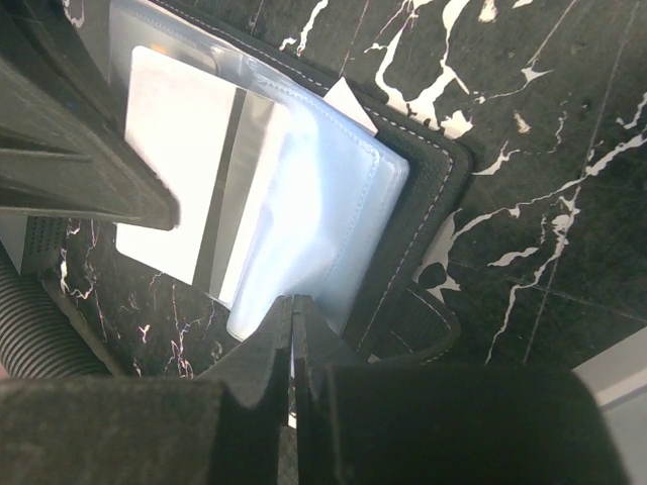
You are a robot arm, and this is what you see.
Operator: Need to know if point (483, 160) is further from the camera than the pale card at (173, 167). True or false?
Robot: false
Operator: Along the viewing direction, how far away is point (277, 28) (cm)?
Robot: About 13.8 cm from the camera.
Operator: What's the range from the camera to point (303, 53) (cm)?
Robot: 13.4 cm or so.
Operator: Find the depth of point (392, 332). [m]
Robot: Its depth is about 0.139 m.
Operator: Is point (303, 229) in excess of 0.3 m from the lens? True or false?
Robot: false
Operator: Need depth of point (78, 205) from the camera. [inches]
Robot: Maybe 6.2 in.
